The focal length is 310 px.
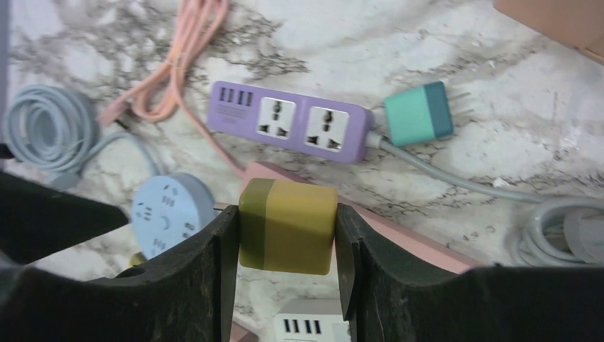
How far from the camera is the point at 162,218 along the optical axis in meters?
0.34

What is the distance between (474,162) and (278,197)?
181mm

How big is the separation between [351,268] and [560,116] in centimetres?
21.8

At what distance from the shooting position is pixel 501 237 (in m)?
0.24

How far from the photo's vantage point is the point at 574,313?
32 millimetres

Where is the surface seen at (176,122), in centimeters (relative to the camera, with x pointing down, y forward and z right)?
(-6.0, 36.7, -15.2)

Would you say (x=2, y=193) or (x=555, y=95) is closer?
(x=2, y=193)

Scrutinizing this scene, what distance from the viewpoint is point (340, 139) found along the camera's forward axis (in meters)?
0.25

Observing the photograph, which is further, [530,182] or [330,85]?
[330,85]

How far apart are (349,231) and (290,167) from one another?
0.672 feet

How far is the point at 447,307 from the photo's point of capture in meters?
0.04

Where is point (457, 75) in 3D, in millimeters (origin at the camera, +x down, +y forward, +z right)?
(-77, 243, 121)

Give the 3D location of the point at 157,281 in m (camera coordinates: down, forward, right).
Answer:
(0.022, 0.062, -0.030)

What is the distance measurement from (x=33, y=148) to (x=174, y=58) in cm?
26.0

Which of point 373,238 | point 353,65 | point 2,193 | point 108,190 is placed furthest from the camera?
point 108,190

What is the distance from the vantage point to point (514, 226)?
0.23m

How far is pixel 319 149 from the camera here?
263mm

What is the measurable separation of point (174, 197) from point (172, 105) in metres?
0.11

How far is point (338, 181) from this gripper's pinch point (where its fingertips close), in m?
0.15

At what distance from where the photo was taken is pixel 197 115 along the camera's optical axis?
35.3 centimetres

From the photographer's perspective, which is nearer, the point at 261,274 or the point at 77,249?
the point at 261,274

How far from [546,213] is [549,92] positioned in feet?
0.29

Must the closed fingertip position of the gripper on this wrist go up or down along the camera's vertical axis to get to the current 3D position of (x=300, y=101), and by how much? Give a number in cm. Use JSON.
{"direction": "up", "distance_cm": 8.0}

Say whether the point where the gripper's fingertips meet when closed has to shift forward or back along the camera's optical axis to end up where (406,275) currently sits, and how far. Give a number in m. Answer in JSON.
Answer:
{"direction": "back", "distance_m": 0.083}

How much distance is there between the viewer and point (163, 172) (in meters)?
0.38

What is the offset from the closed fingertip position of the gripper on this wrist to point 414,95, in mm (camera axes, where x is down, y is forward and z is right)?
(-77, 83, 90)

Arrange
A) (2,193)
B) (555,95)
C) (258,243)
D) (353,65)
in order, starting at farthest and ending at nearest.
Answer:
(353,65), (555,95), (2,193), (258,243)
